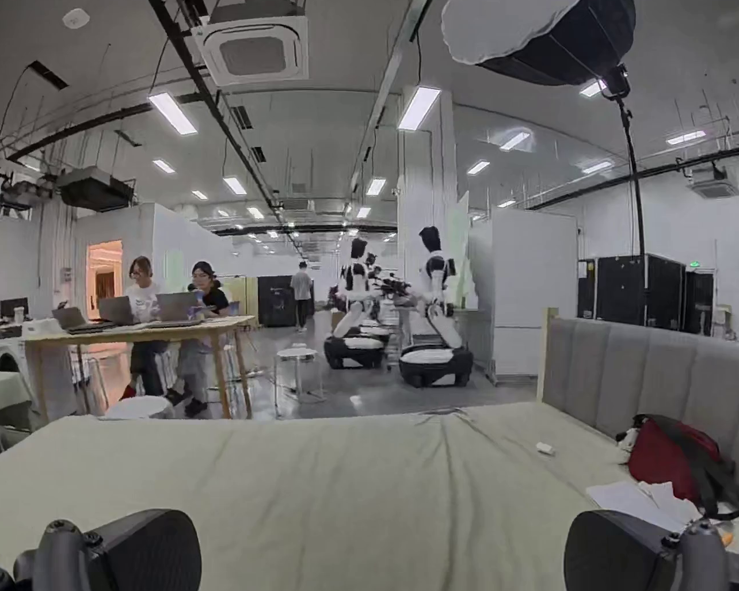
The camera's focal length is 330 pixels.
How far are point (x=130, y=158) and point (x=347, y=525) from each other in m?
approx 8.43 m
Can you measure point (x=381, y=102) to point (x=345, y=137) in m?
It's about 2.28 m.
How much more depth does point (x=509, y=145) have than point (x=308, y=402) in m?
That's about 4.23 m.
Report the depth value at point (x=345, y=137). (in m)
Its depth is about 7.13 m.
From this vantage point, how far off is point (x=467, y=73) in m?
Maybe 5.14 m.
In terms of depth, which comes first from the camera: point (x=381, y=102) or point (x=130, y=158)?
Pretty sure it's point (x=381, y=102).
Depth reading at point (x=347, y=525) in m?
Roughly 0.50 m.
